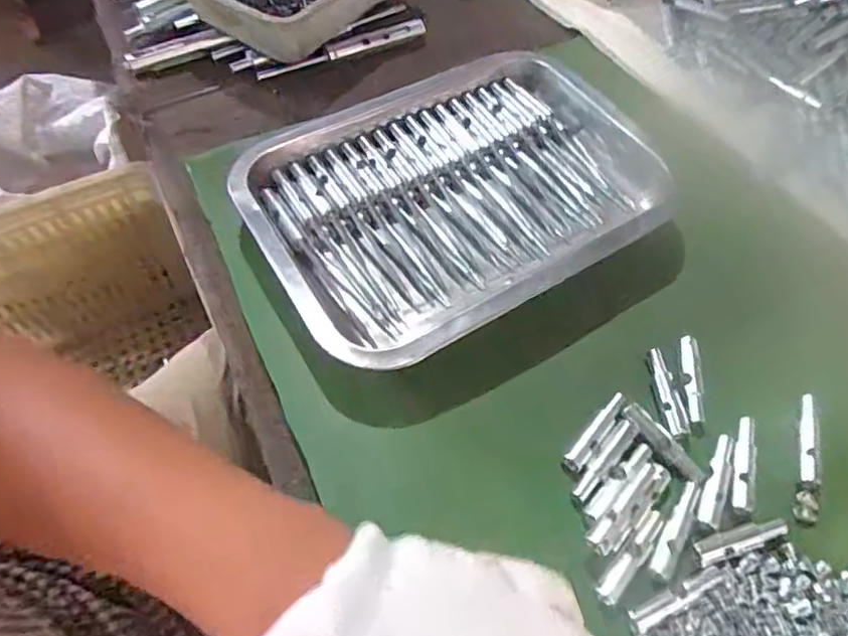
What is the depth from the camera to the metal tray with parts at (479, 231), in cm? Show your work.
Edge pixels: (281, 288), (612, 104)
Physical size across the view ≈ 24.9 cm
Size in pixels = √((612 - 281)² + (288 - 104)²) = 379 px
Focal length ≈ 640 px
Depth = focal length × physical size / size in pixels = 640 × 24.9 / 379 = 42.0 cm
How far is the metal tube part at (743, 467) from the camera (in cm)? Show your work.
Edge pixels: (747, 417), (742, 518)
Physical size across the view ≈ 5.3 cm
Size in pixels = √((747 - 742)² + (518 - 417)²) = 101 px
Depth = focal length × physical size / size in pixels = 640 × 5.3 / 101 = 33.6 cm
